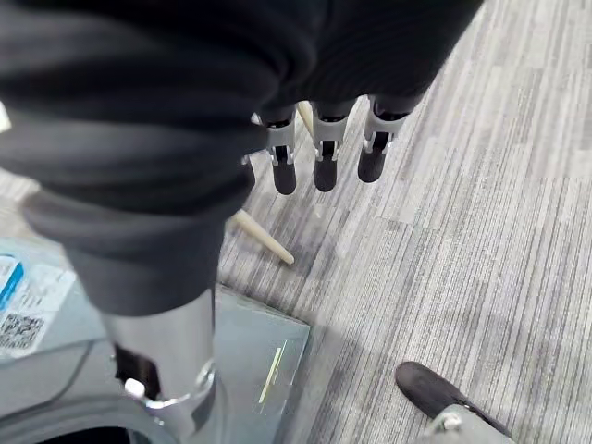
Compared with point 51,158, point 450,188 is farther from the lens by 591 millimetres.
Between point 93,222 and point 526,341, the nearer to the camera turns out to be point 93,222.
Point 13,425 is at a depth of 179 millimetres.
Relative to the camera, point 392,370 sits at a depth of 548 millimetres.
